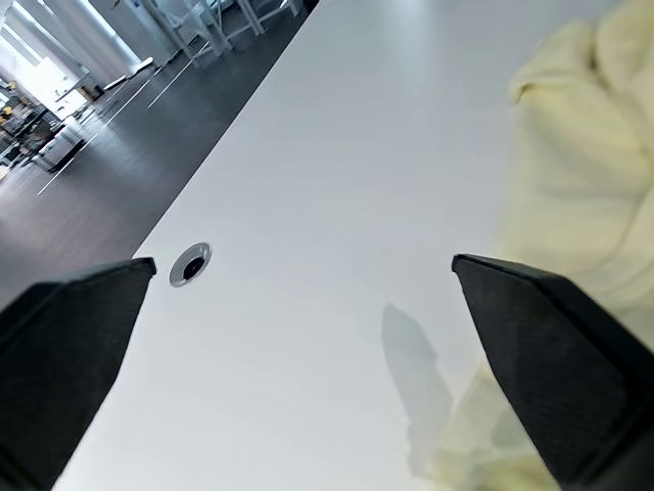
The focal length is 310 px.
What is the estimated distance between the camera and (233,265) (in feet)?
1.168

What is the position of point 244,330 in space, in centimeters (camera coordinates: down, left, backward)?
(6.7, 7.5, -28.6)

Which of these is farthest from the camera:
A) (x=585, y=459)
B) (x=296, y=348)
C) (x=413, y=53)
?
(x=413, y=53)

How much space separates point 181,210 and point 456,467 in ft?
1.606

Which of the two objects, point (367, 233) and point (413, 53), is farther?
point (413, 53)

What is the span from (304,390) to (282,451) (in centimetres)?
3.9

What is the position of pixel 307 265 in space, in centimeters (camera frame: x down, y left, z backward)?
(0.6, 1.8, -29.7)

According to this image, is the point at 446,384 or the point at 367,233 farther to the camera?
the point at 367,233

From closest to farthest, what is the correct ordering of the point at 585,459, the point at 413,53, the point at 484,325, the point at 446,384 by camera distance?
the point at 585,459 < the point at 484,325 < the point at 446,384 < the point at 413,53

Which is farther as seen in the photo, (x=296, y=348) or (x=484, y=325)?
(x=296, y=348)

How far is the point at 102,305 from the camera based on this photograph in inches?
2.96

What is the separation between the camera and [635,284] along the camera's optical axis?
0.161 m

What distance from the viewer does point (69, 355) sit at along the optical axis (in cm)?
6.4

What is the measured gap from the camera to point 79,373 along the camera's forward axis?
67 mm

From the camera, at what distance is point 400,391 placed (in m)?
0.188

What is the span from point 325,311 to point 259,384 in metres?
0.076

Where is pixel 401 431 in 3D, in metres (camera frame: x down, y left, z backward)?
(0.097, -0.042, -0.175)

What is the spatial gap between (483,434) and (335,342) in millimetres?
107

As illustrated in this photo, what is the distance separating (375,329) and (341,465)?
3.33 inches

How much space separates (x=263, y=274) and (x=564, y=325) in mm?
286

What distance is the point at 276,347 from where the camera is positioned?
256mm

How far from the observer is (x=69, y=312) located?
6.5 centimetres

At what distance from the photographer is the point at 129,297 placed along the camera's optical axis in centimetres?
8.7
